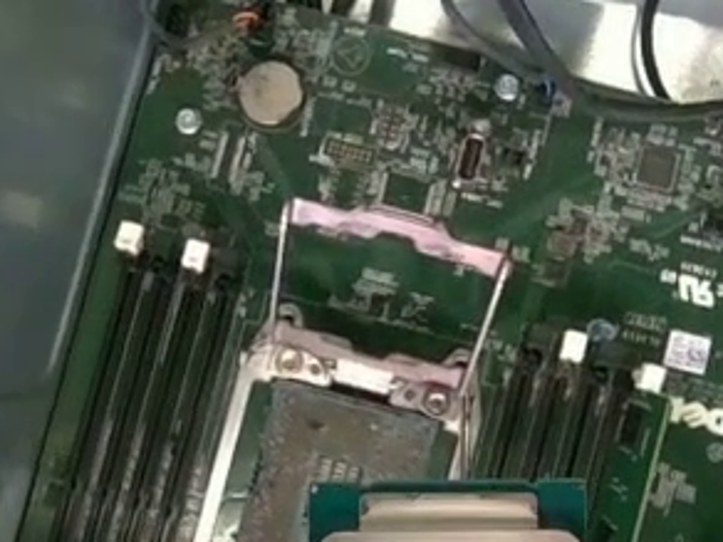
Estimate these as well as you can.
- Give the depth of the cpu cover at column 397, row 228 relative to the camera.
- 305 mm.
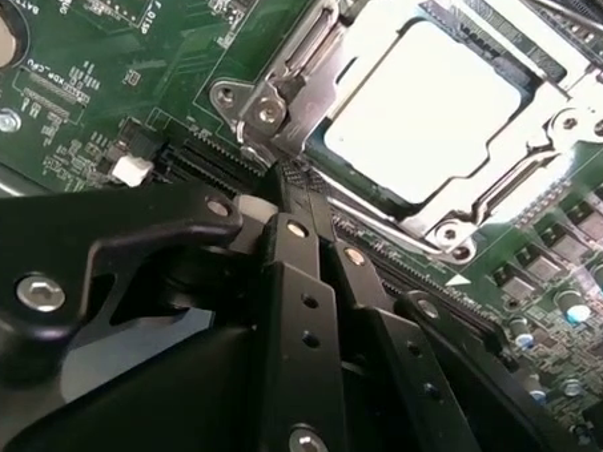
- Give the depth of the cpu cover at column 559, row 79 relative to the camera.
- 150 mm.
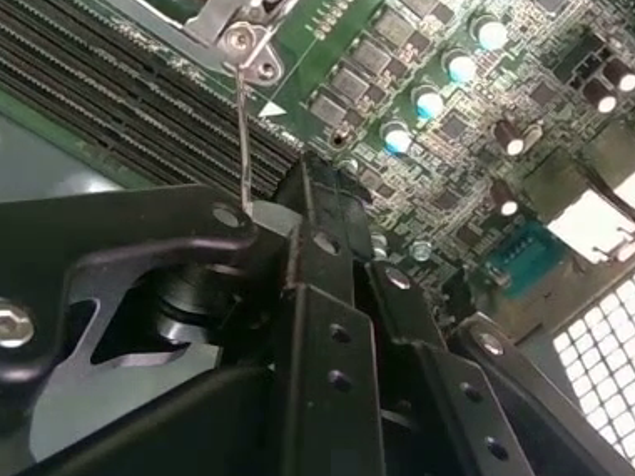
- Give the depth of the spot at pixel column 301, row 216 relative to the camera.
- 135 mm.
